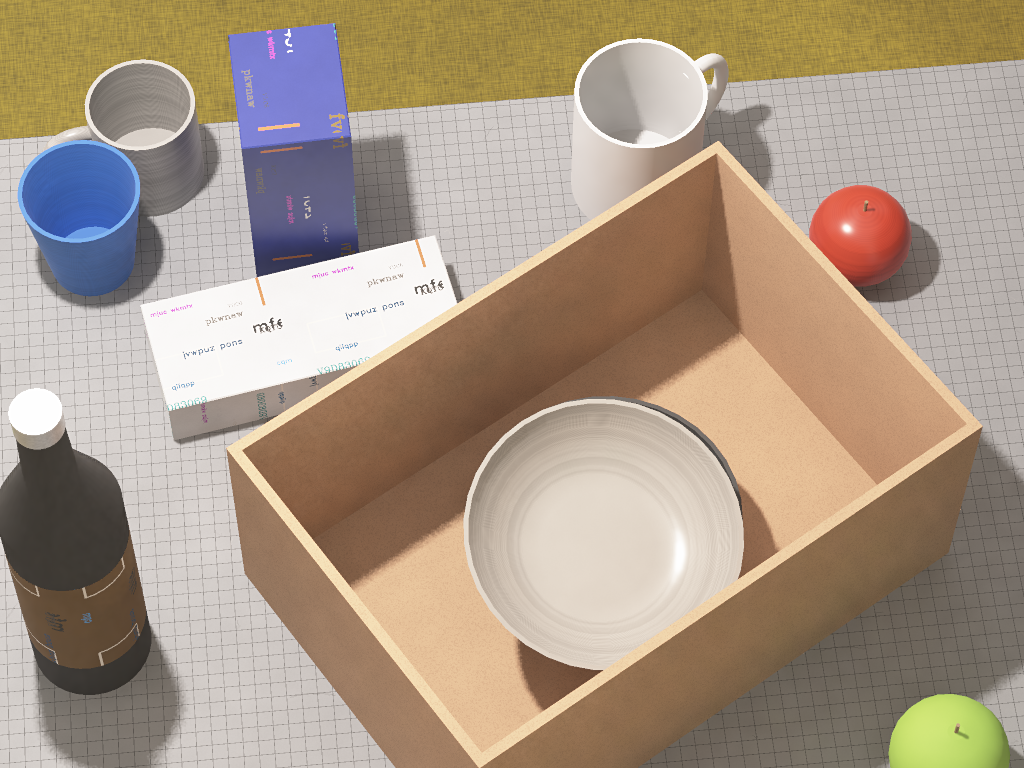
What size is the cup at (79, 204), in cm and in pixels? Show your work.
Actual size ≈ 10.7 cm
Edge pixels: (79, 140), (79, 294)
Size in the image = 294 - 140 = 154 px
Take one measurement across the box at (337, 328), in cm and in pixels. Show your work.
Actual size ≈ 20.5 cm
Edge pixels: (156, 372), (455, 300)
Size in the image = √((455 - 156)² + (372 - 300)²) = 308 px
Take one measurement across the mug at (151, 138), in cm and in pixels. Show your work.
Actual size ≈ 9.8 cm
Edge pixels: (86, 96), (203, 172)
Size in the image = √((203 - 86)² + (172 - 96)²) = 140 px
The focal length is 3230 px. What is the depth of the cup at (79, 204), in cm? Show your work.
Distance from the camera = focal length × actual size / size in the image = 3230 × 10.7 / 154 = 224.4 cm
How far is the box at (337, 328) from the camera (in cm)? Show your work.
Distance from the camera = focal length × actual size / size in the image = 3230 × 20.5 / 308 = 215.0 cm
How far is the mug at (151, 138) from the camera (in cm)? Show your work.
Distance from the camera = focal length × actual size / size in the image = 3230 × 9.8 / 140 = 226.1 cm
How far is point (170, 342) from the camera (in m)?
2.143
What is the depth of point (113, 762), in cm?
203.7
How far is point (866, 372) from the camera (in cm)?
205.3
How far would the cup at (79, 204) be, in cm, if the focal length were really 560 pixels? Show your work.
Distance from the camera = focal length × actual size / size in the image = 560 × 10.7 / 154 = 38.9 cm
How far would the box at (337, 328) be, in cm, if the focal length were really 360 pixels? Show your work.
Distance from the camera = focal length × actual size / size in the image = 360 × 20.5 / 308 = 24.0 cm
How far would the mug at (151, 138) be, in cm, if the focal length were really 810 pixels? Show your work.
Distance from the camera = focal length × actual size / size in the image = 810 × 9.8 / 140 = 56.7 cm
